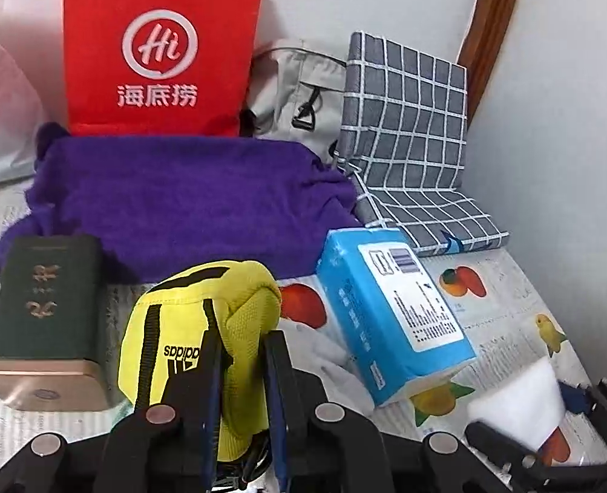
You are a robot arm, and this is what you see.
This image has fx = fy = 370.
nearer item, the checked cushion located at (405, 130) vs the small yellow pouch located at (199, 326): the small yellow pouch
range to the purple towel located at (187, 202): 40.4cm
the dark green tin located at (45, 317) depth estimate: 19.3cm
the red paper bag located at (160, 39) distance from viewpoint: 35.1cm
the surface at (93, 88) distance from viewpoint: 36.0cm
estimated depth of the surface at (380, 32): 57.9cm
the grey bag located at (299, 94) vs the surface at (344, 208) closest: the surface at (344, 208)
